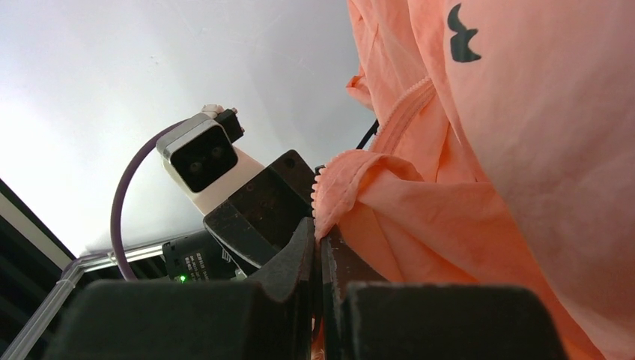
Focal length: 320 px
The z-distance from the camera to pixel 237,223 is 20.9 centimetres.
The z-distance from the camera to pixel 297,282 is 7.5 centimetres.
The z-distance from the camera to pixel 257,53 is 62.6 centimetres.
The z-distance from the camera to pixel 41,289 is 170.6 centimetres.
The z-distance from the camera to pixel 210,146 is 22.3 centimetres.
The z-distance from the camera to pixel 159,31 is 59.4 centimetres.
